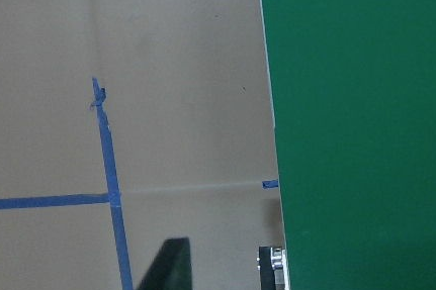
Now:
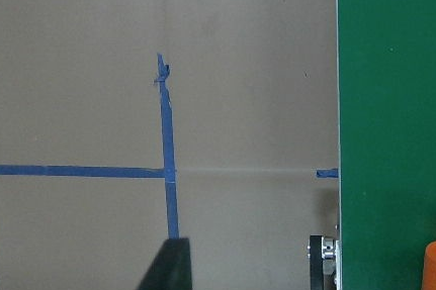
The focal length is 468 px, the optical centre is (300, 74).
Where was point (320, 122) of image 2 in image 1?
[261, 134]
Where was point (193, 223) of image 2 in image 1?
[143, 246]
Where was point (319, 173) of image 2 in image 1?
[265, 184]
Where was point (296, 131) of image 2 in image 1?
[239, 145]
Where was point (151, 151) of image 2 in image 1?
[93, 176]
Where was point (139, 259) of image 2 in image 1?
[89, 287]
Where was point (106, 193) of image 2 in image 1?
[50, 224]
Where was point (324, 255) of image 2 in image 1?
[273, 265]
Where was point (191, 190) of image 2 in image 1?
[138, 213]
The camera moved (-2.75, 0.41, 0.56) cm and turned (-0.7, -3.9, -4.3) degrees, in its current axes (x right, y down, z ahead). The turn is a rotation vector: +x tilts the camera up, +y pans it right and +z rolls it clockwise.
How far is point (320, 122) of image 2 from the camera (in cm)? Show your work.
Same point in image 1: (261, 134)
Lens distortion: small
Corrected for the turn = (261, 134) rotated by (0.7, 3.9, 4.3) degrees = (289, 126)
Shift in x = 289 - 320 = -31 px
Pixels from centre = 289 - 300 = -11 px
Depth = (focal length * move right - pixels from centre * move ahead) / shift = (468 * (-2.75) - (-11) * 0.56) / (-31) = (-1287 - (-6.16)) / (-31) = -1280.84 / (-31) = 41.3 cm
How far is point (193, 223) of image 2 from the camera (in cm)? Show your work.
Same point in image 1: (143, 246)
Lens distortion: small
Corrected for the turn = (143, 246) rotated by (0.7, 3.9, 4.3) degrees = (166, 225)
Shift in x = 166 - 193 = -27 px
Pixels from centre = 166 - 300 = -134 px
Depth = (focal length * move right - pixels from centre * move ahead) / shift = (468 * (-2.75) - (-134) * 0.56) / (-27) = (-1287 - (-75.04)) / (-27) = -1211.96 / (-27) = 44.9 cm
